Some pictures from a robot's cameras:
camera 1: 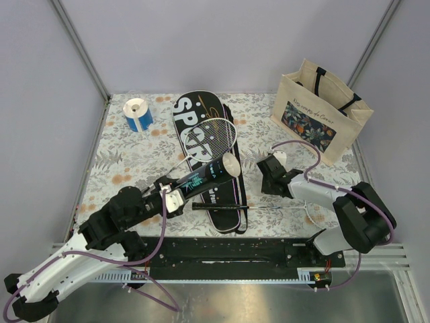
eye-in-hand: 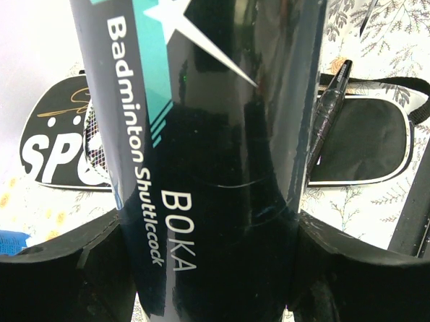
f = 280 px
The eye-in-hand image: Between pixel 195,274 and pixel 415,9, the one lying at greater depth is pixel 415,9.
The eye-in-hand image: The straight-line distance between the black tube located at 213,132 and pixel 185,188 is 16 millimeters.
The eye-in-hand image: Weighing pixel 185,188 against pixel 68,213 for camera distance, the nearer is pixel 185,188.
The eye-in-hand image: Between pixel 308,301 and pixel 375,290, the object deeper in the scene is pixel 308,301.
